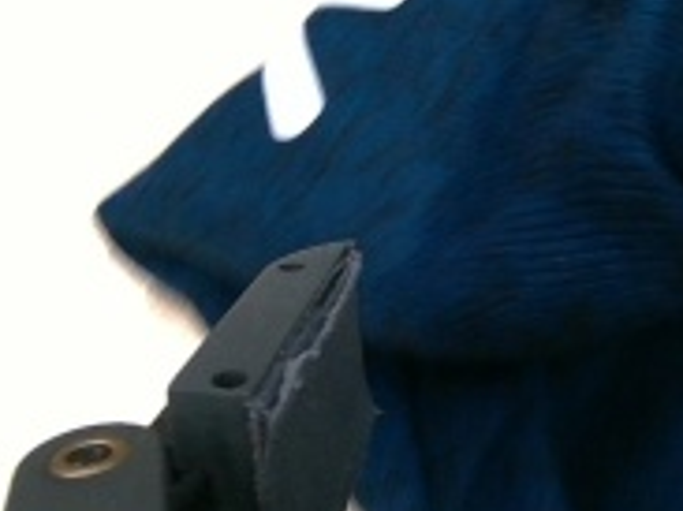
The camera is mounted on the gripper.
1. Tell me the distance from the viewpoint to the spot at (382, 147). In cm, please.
around 17.2 cm
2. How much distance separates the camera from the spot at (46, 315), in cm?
around 19.4 cm
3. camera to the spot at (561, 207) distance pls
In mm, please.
around 135 mm
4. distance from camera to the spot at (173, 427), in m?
around 0.076 m
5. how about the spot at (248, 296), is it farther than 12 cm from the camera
no
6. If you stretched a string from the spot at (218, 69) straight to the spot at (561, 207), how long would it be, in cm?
around 12.1 cm
